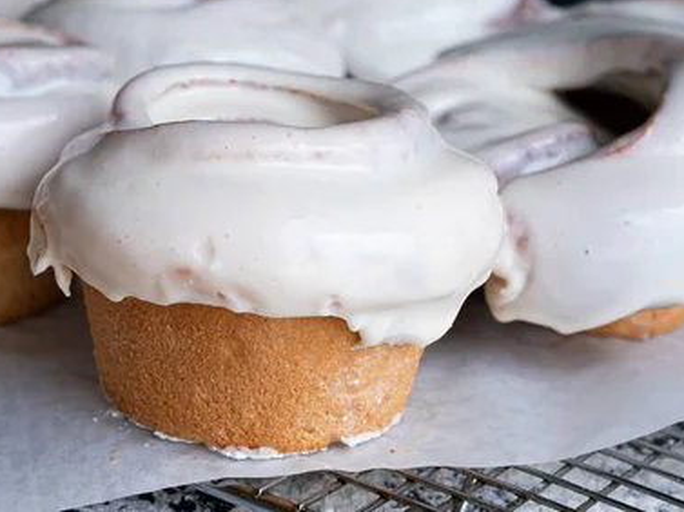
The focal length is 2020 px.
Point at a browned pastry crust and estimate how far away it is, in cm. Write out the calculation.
Pixel: (244, 374)
Edges: (95, 353), (403, 396)
Size in the image = sqrt((403 - 95)^2 + (396 - 353)^2) = 311 px
Physical size: about 6.6 cm
Depth = focal length * physical size / size in the image = 2020 * 6.6 / 311 = 42.9 cm
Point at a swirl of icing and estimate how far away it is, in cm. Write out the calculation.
Pixel: (273, 202)
Edges: (44, 180), (501, 227)
Size in the image = sqrt((501 - 44)^2 + (227 - 180)^2) = 459 px
Physical size: about 9.2 cm
Depth = focal length * physical size / size in the image = 2020 * 9.2 / 459 = 40.5 cm
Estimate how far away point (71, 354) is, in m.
0.478
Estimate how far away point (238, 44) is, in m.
0.509
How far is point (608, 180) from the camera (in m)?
0.448
